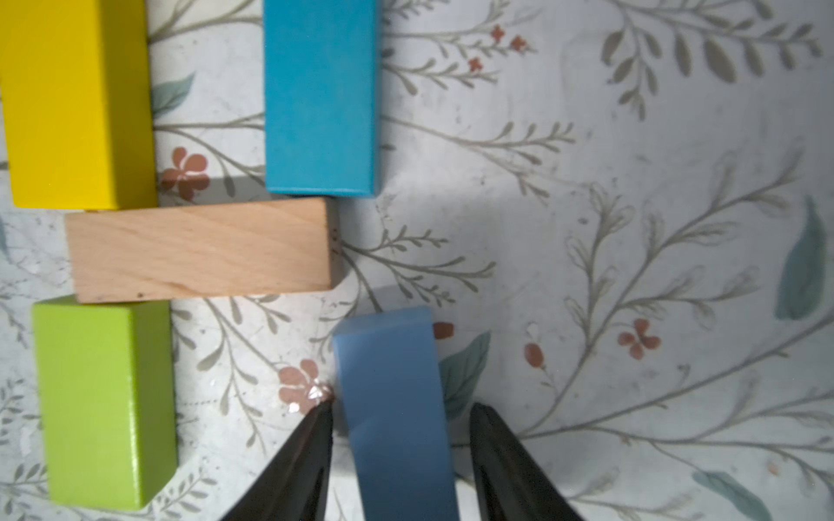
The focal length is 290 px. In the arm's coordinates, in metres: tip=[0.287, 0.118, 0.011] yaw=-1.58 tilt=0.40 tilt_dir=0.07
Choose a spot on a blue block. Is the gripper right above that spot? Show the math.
Blue block: pixel (319, 35)
Spot straight below the gripper: (406, 422)
Gap right in the picture: about -0.022 m
Gap up in the picture: about 0.105 m
Picture right, in the arm's axes = (cos(yaw), sin(yaw)) = (cos(-1.58), sin(-1.58)) = (-0.009, -1.000)
Picture up, in the arm's axes = (-sin(yaw), cos(yaw)) = (1.000, -0.009)
Move = gap right * picture right + gap up * picture up = -0.022 * (-0.009, -1.000) + 0.105 * (1.000, -0.009) = (0.105, 0.021) m
Target = tip + move = (0.287, 0.118) + (0.105, 0.021) = (0.392, 0.139) m
Length of the move = sqrt(0.105^2 + 0.021^2) = 0.107 m
Lined up (within 0.02 m)? 0.107 >= 0.02, so no
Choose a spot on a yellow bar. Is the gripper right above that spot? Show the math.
Yellow bar: pixel (74, 46)
Spot straight below the gripper: (406, 422)
Gap right in the picture: about -0.088 m
Gap up in the picture: about 0.102 m
Picture right, in the arm's axes = (cos(yaw), sin(yaw)) = (cos(-1.58), sin(-1.58)) = (-0.009, -1.000)
Picture up, in the arm's axes = (-sin(yaw), cos(yaw)) = (1.000, -0.009)
Move = gap right * picture right + gap up * picture up = -0.088 * (-0.009, -1.000) + 0.102 * (1.000, -0.009) = (0.103, 0.087) m
Target = tip + move = (0.287, 0.118) + (0.103, 0.087) = (0.390, 0.205) m
Length of the move = sqrt(0.103^2 + 0.087^2) = 0.135 m
Lined up (within 0.02 m)? 0.135 >= 0.02, so no
